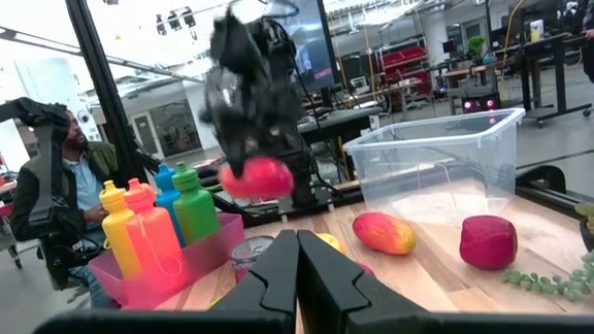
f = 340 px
> Splitting the image down the middle and listing items per half, on which half's list, right or left, does the green bottle located at (194, 207) appear?
Left
> If a spotlight crossed the photo starting at the left edge, would it light the green bottle located at (194, 207) after or before lighting the centre?
Before
